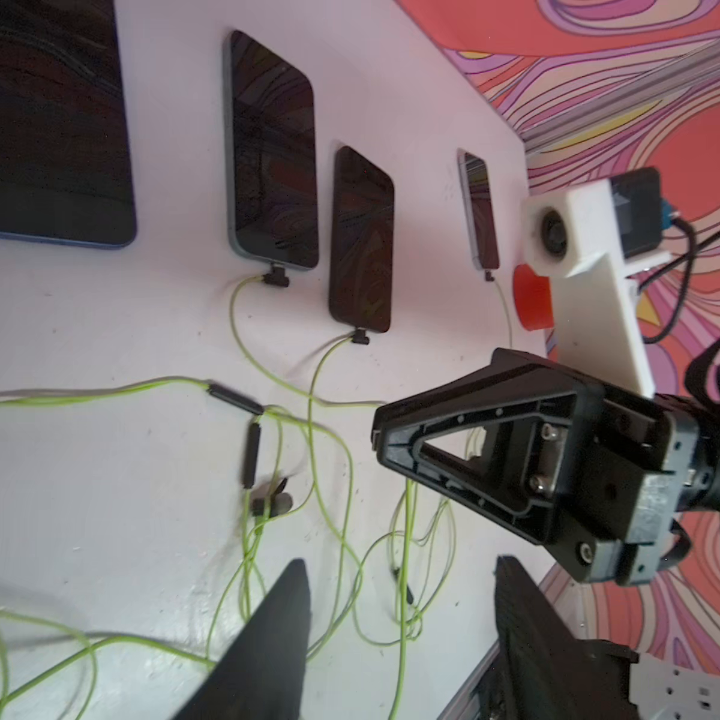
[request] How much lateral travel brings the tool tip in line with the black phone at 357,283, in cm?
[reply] left by 3.7 centimetres
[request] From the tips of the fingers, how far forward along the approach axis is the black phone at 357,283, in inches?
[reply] approximately 10.7 inches
